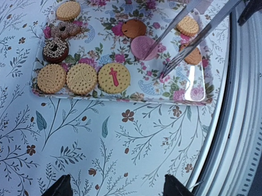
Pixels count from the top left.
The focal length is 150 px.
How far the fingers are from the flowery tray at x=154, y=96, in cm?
15.9

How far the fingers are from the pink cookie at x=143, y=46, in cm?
21.0

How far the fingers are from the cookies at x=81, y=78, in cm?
16.3

